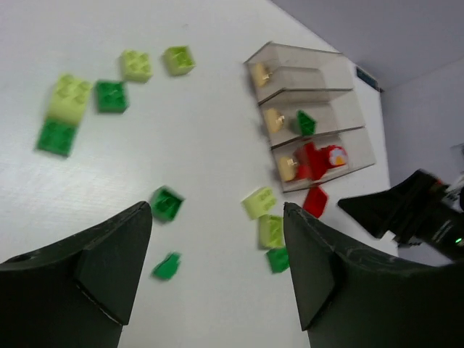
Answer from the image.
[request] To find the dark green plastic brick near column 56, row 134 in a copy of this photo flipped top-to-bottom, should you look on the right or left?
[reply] left
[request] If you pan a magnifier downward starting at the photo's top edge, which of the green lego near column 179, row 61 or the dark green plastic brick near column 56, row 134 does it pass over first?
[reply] the green lego
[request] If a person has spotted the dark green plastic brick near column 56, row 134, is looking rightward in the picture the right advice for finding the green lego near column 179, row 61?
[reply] yes
